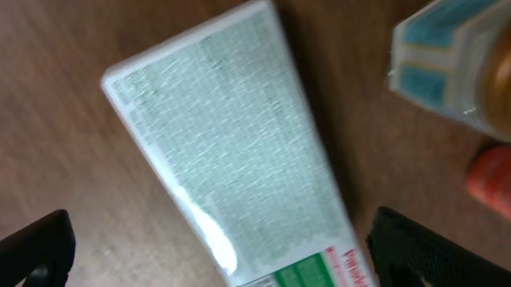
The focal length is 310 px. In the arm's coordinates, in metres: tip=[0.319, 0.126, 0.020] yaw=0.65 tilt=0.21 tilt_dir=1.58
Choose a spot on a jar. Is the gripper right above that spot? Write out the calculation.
Jar: pixel (459, 50)
Going straight down, the gripper lands at: (220, 216)
Offset right in the image ≈ 0.066 m
Offset up in the image ≈ 0.054 m
Image right, in the arm's axes = (cos(yaw), sin(yaw)) = (cos(0.65), sin(0.65)) = (0.796, 0.605)
Image up, in the arm's axes = (-sin(yaw), cos(yaw)) = (-0.605, 0.796)
Move = offset right × image right + offset up × image up = 0.066 × (0.796, 0.605) + 0.054 × (-0.605, 0.796) = (0.020, 0.083) m
Target = tip + move = (0.319, 0.126) + (0.020, 0.083) = (0.339, 0.209) m
Length of the move = √(0.020² + 0.083²) = 0.085 m
Lined up (within 0.02 m)? 0.085 ≥ 0.02, so no
